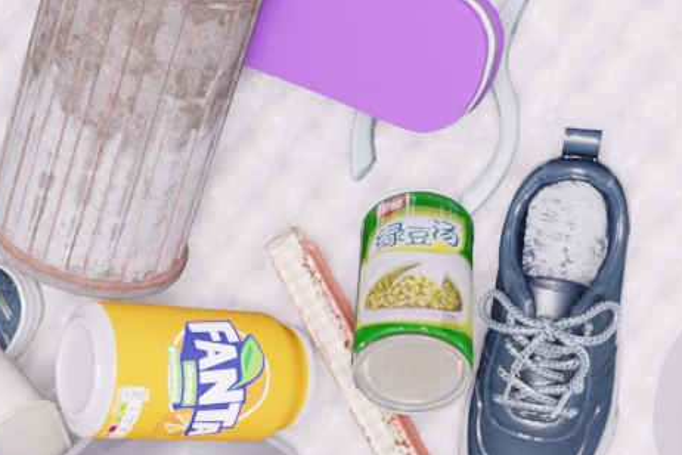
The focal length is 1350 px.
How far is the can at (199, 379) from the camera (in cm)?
80.2
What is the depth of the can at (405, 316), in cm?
77.0
